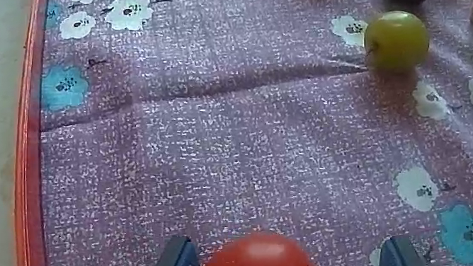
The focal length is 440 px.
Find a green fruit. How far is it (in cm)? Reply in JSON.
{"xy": [396, 39], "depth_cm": 16.6}
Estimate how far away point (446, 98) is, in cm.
17.8
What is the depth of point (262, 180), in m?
0.147
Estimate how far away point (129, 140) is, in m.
0.149
